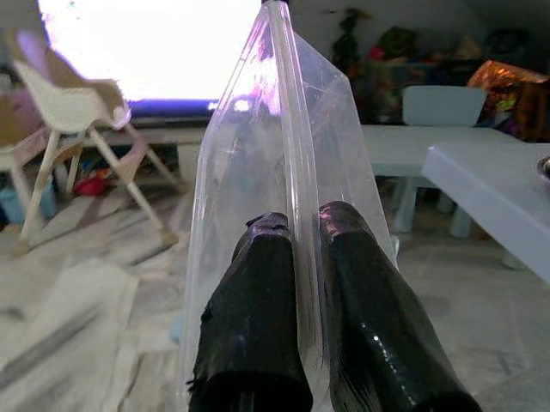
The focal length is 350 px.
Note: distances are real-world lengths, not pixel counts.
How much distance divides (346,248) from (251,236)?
20 mm

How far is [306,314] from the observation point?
75mm

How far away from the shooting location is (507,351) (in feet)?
3.386

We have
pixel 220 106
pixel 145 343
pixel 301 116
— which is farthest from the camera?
pixel 145 343

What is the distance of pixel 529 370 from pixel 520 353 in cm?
5.6

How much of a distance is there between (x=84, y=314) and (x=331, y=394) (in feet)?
4.262

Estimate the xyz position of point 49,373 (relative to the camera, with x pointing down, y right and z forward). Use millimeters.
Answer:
(468, -623, 965)

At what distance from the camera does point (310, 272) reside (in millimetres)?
78

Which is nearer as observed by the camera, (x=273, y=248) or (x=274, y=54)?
(x=273, y=248)

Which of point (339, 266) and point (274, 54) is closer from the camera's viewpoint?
point (339, 266)

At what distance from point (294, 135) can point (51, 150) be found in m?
1.529

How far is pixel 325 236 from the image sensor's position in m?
0.079

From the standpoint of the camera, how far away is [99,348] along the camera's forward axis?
1035 millimetres

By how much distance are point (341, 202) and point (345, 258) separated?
0.027 metres

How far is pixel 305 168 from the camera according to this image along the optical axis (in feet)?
0.309

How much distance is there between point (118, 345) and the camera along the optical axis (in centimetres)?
104.5

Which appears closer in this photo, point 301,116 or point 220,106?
point 301,116

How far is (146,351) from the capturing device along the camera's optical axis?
1.027m

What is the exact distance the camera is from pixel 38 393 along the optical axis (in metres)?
0.919

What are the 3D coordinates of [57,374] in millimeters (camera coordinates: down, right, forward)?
(469, -601, 963)

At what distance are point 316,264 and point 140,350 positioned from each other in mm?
1116

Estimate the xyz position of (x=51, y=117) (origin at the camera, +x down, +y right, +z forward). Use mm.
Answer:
(-318, -823, 1283)

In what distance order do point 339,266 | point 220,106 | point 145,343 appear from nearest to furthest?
1. point 339,266
2. point 220,106
3. point 145,343
